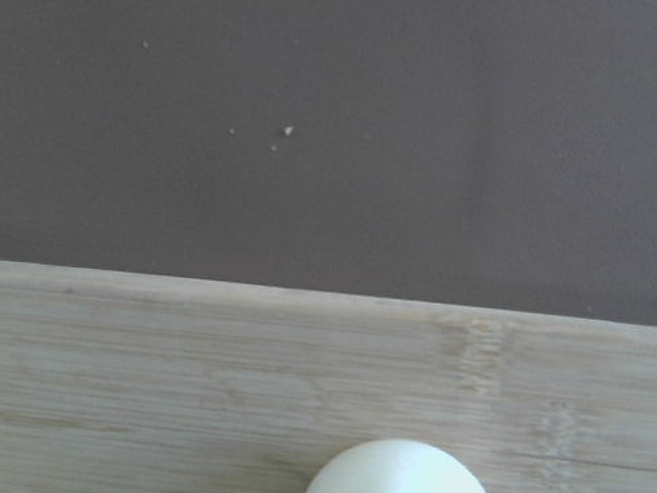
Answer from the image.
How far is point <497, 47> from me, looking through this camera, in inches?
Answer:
6.6 in
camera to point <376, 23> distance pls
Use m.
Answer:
0.169 m
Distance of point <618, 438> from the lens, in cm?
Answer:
15.5 cm
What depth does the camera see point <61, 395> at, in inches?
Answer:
6.5 in
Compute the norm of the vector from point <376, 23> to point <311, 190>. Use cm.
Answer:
4.8 cm
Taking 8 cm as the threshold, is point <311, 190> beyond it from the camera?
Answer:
yes
